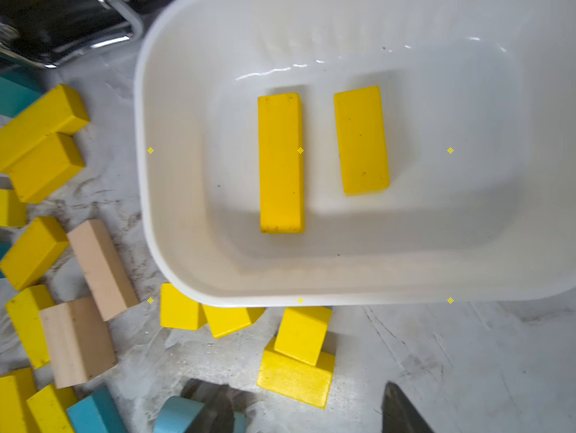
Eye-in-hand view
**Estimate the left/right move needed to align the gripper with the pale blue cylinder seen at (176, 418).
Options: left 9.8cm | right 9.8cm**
left 9.8cm

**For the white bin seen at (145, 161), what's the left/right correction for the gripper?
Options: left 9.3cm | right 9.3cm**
left 9.3cm

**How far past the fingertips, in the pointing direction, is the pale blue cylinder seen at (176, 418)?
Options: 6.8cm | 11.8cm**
6.8cm

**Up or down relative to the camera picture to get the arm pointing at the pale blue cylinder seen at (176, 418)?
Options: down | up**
down

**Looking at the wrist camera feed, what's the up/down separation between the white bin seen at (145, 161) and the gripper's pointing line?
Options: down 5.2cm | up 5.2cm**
up 5.2cm

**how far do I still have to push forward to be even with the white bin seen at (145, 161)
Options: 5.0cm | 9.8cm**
9.8cm

